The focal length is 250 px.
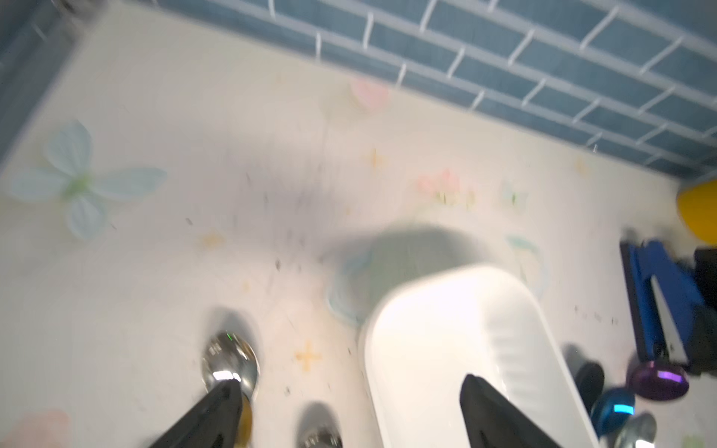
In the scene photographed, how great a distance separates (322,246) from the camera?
0.26 m

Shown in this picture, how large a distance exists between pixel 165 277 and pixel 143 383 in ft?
0.25

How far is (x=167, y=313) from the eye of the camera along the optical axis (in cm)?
21.1

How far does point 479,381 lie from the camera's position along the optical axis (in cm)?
8.5

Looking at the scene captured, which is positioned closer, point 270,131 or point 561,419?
point 561,419

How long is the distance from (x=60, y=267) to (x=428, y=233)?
33.7 centimetres

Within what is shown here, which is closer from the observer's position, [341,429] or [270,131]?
[341,429]

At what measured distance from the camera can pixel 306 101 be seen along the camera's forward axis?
312mm

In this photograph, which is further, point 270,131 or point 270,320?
point 270,131

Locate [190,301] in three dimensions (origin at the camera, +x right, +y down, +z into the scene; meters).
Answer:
(-0.140, 0.054, 0.217)

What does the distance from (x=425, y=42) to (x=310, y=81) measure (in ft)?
0.49

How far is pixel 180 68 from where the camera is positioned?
0.29 meters

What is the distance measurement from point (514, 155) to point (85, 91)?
0.52 metres

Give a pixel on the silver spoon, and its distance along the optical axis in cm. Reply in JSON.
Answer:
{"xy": [230, 362], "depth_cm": 18.9}

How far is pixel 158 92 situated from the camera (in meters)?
0.27

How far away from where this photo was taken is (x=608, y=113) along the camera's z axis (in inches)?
14.70

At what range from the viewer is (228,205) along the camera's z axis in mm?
249

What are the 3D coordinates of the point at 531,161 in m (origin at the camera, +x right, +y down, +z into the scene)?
(0.260, -0.098, 0.363)
